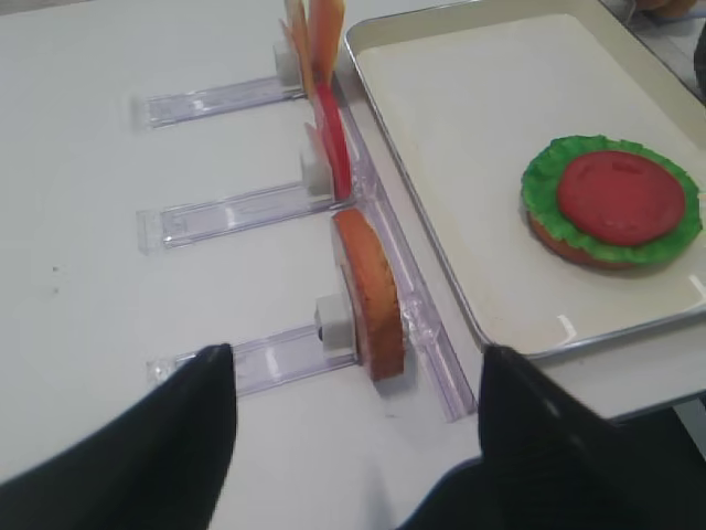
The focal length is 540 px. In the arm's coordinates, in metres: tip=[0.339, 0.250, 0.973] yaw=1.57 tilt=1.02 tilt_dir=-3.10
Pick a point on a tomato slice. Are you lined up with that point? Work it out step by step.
Tomato slice: pixel (329, 126)
Where the gripper would land if lowered straight down: (382, 526)
Error right in the image ≈ -0.023 m
Error up in the image ≈ 0.223 m
Image right, in the arm's axes = (cos(yaw), sin(yaw)) = (cos(1.57), sin(1.57)) = (0.001, 1.000)
Image up, in the arm's axes = (-sin(yaw), cos(yaw)) = (-1.000, 0.001)
Move = error right × image right + error up × image up = -0.023 × (0.001, 1.000) + 0.223 × (-1.000, 0.001) = (-0.223, -0.023) m
New position = tip + move = (0.339, 0.250) + (-0.223, -0.023) = (0.116, 0.227) m
Distance to move = √((-0.223)² + (-0.023)²) = 0.224 m
Lined up (within 0.02 m)? 0.224 ≥ 0.02, so no
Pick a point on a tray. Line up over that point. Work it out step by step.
Tray: pixel (474, 83)
Where the gripper would land if lowered straight down: (382, 526)
Error right in the image ≈ 0.100 m
Error up in the image ≈ 0.354 m
Image right, in the arm's axes = (cos(yaw), sin(yaw)) = (cos(1.57), sin(1.57)) = (0.001, 1.000)
Image up, in the arm's axes = (-sin(yaw), cos(yaw)) = (-1.000, 0.001)
Move = error right × image right + error up × image up = 0.100 × (0.001, 1.000) + 0.354 × (-1.000, 0.001) = (-0.354, 0.100) m
New position = tip + move = (0.339, 0.250) + (-0.354, 0.100) = (-0.015, 0.350) m
Distance to move = √((-0.354)² + 0.100²) = 0.368 m
Lined up to begin with (within 0.02 m)? 0.368 ≥ 0.02, so no
